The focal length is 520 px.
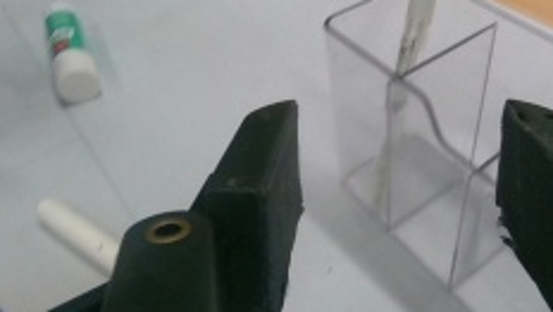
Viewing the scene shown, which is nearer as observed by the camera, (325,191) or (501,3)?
(325,191)

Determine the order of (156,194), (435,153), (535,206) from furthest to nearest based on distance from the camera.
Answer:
(156,194) > (435,153) > (535,206)

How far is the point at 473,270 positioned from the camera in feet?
0.67

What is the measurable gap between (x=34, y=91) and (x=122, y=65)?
5.8cm

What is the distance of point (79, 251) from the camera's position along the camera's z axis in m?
0.27

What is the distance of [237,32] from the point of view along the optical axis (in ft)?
1.28

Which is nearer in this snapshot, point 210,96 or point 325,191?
point 325,191

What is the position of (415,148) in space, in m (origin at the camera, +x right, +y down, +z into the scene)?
(0.053, -0.003, 0.191)

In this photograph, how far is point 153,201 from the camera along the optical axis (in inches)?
11.47

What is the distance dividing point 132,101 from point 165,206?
0.10m

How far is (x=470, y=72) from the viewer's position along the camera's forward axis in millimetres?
212

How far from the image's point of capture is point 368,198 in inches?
10.24

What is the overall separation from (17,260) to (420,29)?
224 mm

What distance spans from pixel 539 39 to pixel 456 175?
0.07 meters

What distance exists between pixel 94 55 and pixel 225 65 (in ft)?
0.33

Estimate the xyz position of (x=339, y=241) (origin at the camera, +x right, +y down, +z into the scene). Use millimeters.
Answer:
(32, 42, 256)

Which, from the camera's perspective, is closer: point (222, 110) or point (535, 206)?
point (535, 206)

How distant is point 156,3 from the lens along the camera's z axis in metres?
0.43

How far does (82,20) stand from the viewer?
0.43 metres

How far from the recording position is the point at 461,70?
0.21m

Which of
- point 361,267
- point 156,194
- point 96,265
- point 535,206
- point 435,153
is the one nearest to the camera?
point 535,206

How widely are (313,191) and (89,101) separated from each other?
0.17m

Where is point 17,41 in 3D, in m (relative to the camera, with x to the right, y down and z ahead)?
(-0.193, -0.088, 0.417)
